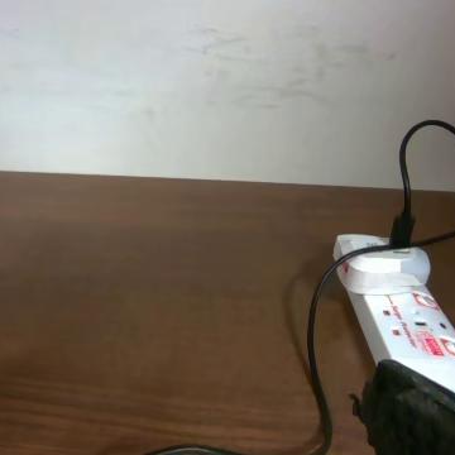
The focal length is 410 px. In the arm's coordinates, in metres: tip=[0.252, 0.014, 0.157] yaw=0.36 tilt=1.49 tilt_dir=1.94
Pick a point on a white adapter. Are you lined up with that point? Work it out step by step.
White adapter: pixel (410, 333)
Spot straight below the gripper: below the picture
Offset right in the picture ≈ 0.175 m
Offset up in the picture ≈ 0.166 m
Picture right, in the arm's axes = (cos(yaw), sin(yaw)) = (cos(0.36), sin(0.36)) = (0.936, 0.352)
Picture up, in the arm's axes = (-sin(yaw), cos(yaw)) = (-0.352, 0.936)
Move = offset right * picture right + offset up * picture up = 0.175 * (0.936, 0.352) + 0.166 * (-0.352, 0.936) = (0.105, 0.217) m
Goal = tip + move = (0.252, 0.014) + (0.105, 0.217) = (0.357, 0.231) m
Distance to move = sqrt(0.105^2 + 0.217^2) = 0.241 m
Lined up (within 0.02 m)? 0.241 >= 0.02, so no
